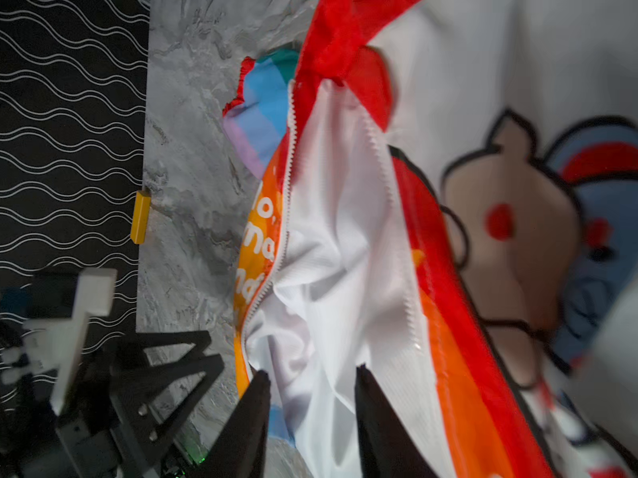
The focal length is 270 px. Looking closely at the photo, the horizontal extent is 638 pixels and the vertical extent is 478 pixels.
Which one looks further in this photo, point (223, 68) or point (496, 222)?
point (223, 68)

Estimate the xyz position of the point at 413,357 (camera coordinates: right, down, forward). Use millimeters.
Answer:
(50, 59, 145)

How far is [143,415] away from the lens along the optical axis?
0.193 metres

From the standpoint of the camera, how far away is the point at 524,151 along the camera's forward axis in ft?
0.337

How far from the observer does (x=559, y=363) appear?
0.319 ft

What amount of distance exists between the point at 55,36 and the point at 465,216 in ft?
2.175

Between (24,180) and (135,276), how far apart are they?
0.246 metres

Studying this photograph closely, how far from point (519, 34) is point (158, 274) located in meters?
0.536

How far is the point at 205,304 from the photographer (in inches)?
15.04

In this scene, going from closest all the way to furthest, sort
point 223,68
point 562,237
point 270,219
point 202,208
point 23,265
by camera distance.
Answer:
point 562,237 < point 270,219 < point 223,68 < point 202,208 < point 23,265

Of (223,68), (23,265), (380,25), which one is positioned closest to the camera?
(380,25)

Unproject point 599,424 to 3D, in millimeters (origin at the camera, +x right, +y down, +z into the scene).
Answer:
(92, 57, 92)

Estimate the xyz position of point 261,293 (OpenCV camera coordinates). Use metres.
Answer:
(-0.057, 0.049, 0.260)

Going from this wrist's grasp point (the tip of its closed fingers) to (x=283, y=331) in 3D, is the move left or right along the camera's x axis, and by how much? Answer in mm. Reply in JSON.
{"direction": "left", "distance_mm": 29}

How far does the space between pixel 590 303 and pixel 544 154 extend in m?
0.051

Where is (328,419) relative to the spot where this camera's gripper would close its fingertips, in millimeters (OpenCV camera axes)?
(11, 96, 136)

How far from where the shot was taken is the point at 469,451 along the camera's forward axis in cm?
13.3

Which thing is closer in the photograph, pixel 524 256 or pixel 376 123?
pixel 524 256

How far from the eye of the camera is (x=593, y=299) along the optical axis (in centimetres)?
9.2

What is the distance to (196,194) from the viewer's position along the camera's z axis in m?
0.387

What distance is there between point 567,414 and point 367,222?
0.108m

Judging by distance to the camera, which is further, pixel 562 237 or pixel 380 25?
pixel 380 25

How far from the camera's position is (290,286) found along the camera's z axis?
21.5 cm

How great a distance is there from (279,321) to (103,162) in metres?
0.505

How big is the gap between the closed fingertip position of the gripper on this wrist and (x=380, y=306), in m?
0.074

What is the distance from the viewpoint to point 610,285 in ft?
0.293

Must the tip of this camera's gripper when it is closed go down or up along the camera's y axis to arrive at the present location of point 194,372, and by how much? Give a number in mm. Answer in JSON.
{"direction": "down", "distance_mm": 54}
